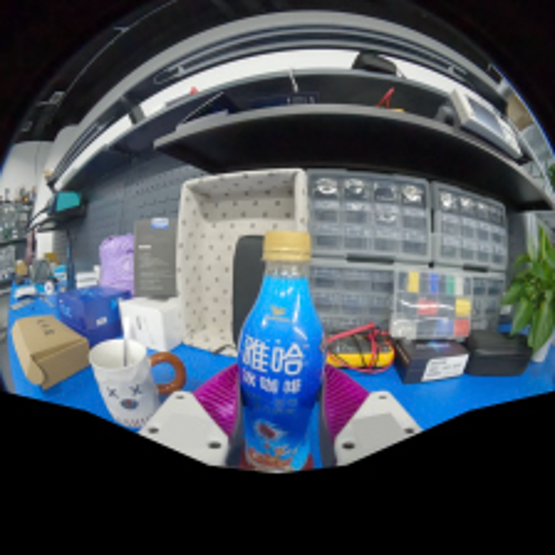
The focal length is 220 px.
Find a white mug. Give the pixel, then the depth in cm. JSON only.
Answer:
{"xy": [122, 380], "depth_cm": 15.7}

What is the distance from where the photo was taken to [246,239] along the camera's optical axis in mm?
377

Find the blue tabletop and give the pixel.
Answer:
(496, 397)

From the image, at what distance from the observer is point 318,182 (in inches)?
16.26

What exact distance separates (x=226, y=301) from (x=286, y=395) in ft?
1.312

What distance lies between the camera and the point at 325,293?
17.49 inches

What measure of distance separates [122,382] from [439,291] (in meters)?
0.513

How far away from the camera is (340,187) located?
0.404 metres

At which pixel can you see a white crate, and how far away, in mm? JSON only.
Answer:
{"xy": [209, 244], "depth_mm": 474}

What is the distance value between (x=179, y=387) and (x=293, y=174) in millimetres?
372

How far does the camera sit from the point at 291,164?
549mm

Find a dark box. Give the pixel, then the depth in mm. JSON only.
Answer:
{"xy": [244, 268], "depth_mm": 382}

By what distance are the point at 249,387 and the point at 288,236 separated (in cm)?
8.4

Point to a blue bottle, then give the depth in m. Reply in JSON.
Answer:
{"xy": [281, 360], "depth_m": 0.100}

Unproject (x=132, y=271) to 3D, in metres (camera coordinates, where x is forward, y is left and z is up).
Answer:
(0.489, 0.396, 0.013)

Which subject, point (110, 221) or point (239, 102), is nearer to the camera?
point (239, 102)

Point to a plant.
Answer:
(536,286)

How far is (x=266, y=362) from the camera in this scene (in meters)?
0.101

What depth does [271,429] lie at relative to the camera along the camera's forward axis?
0.109m

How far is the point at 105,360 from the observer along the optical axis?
0.195 m

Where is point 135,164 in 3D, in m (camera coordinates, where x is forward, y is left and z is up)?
(0.758, 0.692, 0.537)

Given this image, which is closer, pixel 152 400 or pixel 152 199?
pixel 152 400

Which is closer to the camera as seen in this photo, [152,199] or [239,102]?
[239,102]
